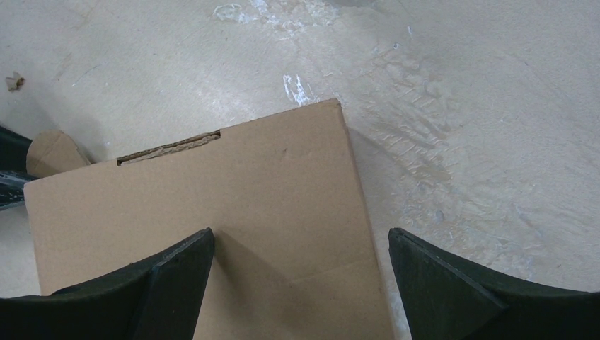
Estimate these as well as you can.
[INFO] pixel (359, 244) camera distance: 139 mm.
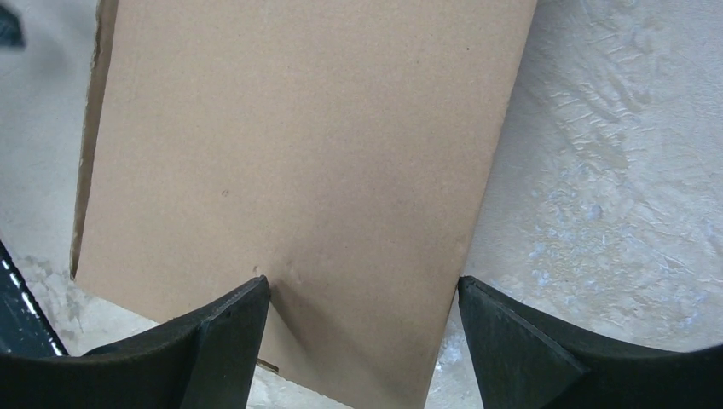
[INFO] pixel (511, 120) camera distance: 185 mm.
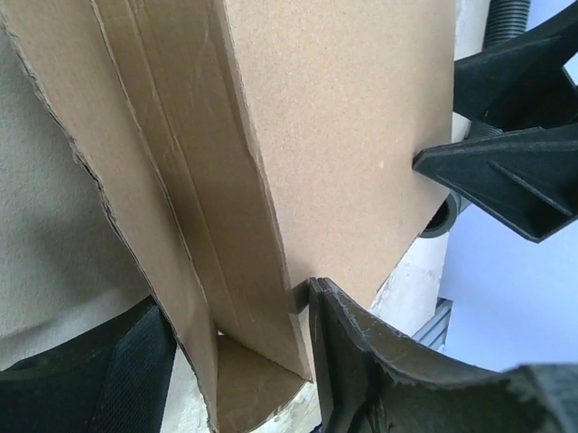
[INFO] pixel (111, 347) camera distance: 82 mm.
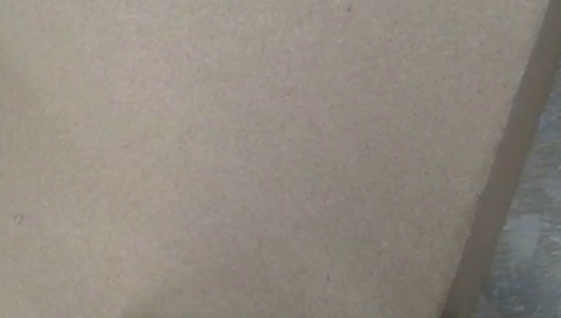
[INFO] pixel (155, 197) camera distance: 147 mm.
